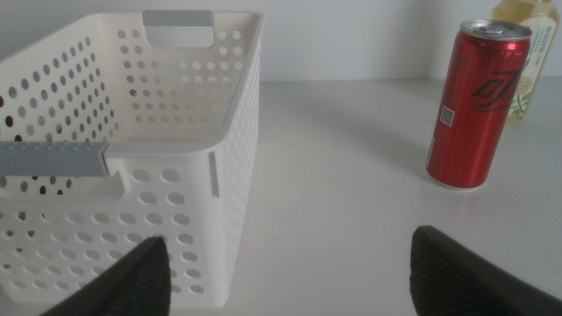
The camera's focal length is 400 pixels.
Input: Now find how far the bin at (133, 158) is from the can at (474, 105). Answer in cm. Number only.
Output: 27.3
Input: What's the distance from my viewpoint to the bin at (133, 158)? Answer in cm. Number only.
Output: 18.5
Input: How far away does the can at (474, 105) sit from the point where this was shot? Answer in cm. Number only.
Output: 32.9
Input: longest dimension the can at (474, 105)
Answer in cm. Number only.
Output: 14.9
